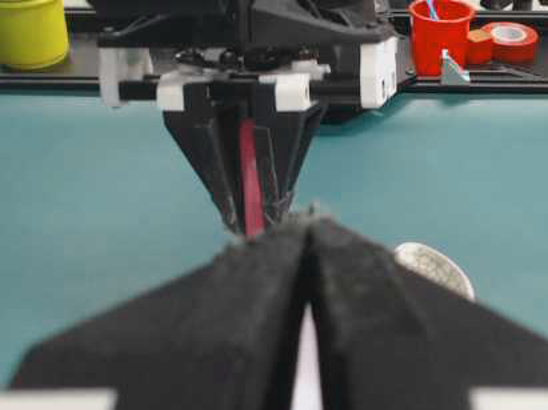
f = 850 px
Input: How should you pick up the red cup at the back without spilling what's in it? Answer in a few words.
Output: Grip its sides gently, keep it upright.
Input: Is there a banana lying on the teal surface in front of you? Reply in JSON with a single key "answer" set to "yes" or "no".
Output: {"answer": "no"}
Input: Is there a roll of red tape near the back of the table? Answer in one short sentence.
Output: Yes, there is a roll of red tape at the back right.
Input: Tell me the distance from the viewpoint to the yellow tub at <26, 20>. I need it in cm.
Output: The distance between the camera and the yellow tub at <26, 20> comes out to 80.6 centimeters.
